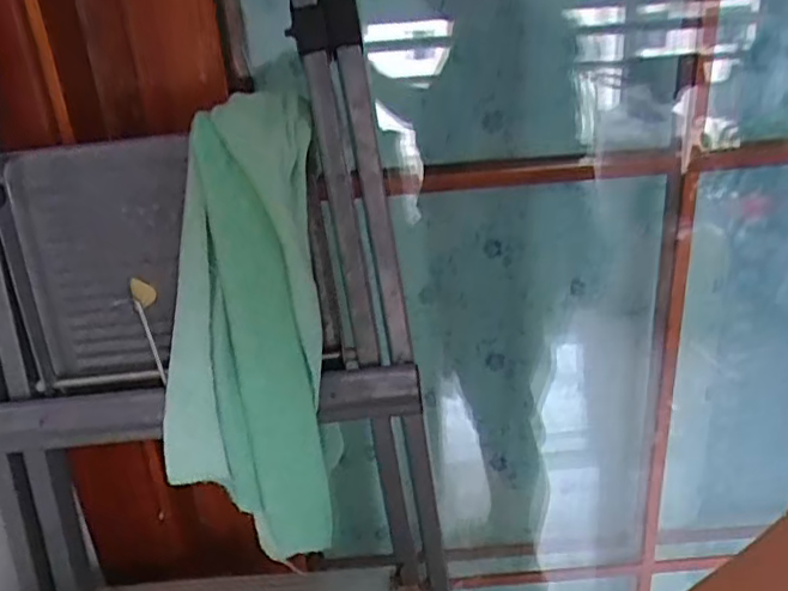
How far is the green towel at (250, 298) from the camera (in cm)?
50.4
